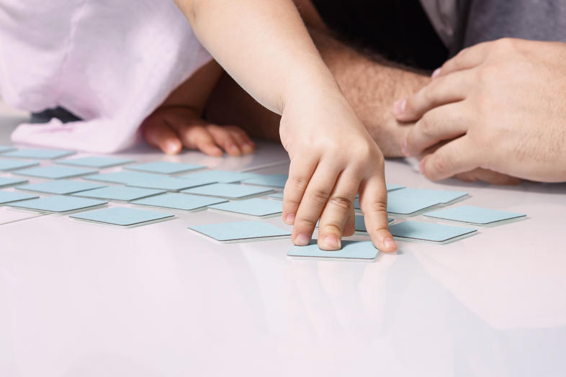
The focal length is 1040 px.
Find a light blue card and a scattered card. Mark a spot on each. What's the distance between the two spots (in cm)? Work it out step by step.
Light blue card: pixel (241, 231), depth ≈ 67.9 cm
Scattered card: pixel (123, 216), depth ≈ 71.1 cm
Offset in the image plane ≈ 8.5 cm
Depth offset = 71.1 − 67.9 = 3.2 cm
Distance = √(offset in the image plane² + depth offset²) = √(8.5² + 3.2²) = 9.1 cm
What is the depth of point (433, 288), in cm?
59.7
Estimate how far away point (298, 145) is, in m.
0.652
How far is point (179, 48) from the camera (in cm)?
96.9
